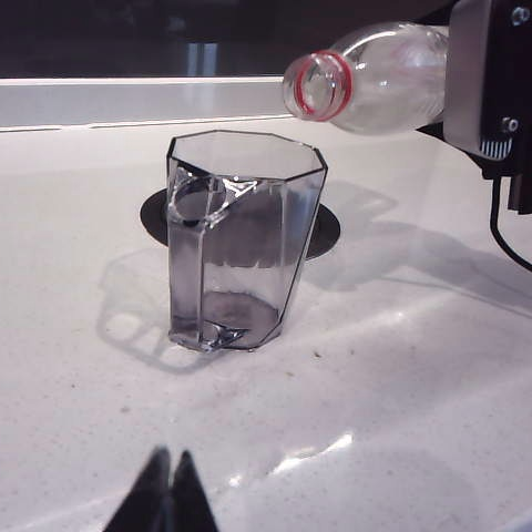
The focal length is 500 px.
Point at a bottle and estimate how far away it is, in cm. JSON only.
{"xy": [376, 83], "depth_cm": 25.4}
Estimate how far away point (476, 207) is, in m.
0.497
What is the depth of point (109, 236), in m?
0.389
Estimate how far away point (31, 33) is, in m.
0.612
